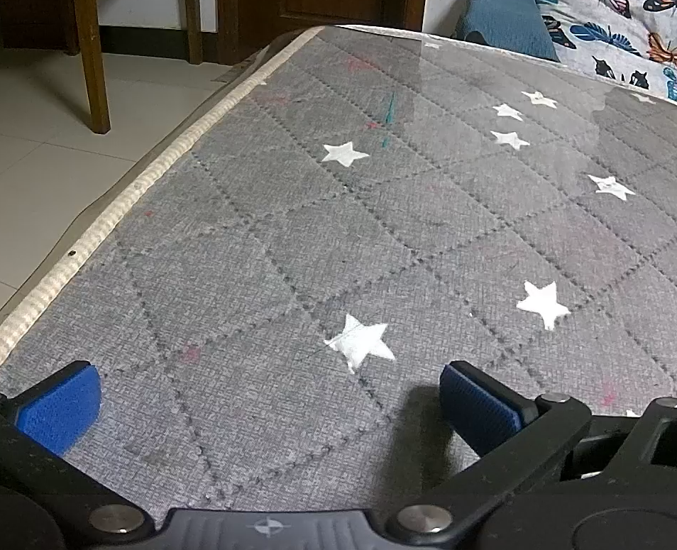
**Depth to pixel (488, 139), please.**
That's 0.305 metres.

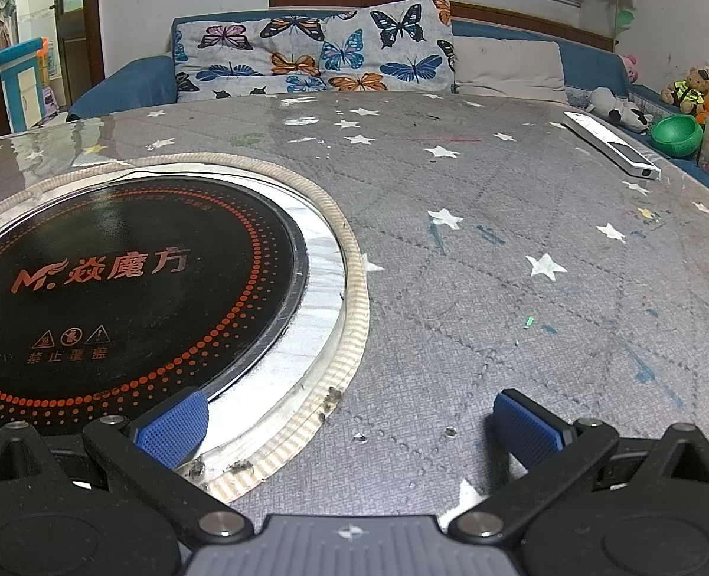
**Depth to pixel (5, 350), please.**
That's 0.162 metres.

